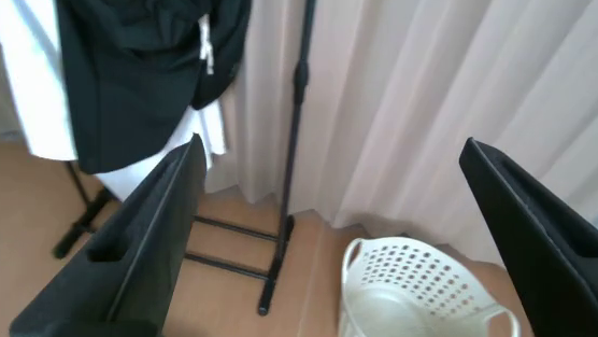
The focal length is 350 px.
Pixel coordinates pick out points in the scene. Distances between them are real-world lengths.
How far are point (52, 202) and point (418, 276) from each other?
4.562 feet

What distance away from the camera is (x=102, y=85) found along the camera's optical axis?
1.935 feet

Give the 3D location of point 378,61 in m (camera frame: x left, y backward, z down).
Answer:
(-0.202, -0.878, -0.271)

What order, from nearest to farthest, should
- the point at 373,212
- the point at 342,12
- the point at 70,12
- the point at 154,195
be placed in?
1. the point at 154,195
2. the point at 70,12
3. the point at 342,12
4. the point at 373,212

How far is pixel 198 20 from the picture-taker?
66.5 cm

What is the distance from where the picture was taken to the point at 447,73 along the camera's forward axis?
84.7cm

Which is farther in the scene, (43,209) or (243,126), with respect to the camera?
(43,209)

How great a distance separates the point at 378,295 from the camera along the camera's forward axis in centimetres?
119.8

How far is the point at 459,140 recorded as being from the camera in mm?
992

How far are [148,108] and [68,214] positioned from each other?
0.920 meters

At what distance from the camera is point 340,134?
112.4cm

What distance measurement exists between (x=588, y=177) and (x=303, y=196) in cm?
92.6

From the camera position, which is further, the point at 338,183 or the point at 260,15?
the point at 338,183

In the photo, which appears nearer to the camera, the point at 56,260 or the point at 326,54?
the point at 326,54

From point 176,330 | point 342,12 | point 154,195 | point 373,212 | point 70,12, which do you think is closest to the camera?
point 154,195

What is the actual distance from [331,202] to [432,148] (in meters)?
0.467

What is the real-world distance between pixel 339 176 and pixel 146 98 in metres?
0.721

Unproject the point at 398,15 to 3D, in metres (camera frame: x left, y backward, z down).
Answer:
(-0.226, -0.778, -0.346)

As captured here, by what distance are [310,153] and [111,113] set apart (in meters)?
0.684

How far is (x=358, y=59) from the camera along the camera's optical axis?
0.926 metres

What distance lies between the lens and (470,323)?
98.0 centimetres

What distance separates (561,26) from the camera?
708 mm

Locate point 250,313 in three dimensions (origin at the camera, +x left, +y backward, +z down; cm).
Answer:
(16.1, -116.0, 48.0)
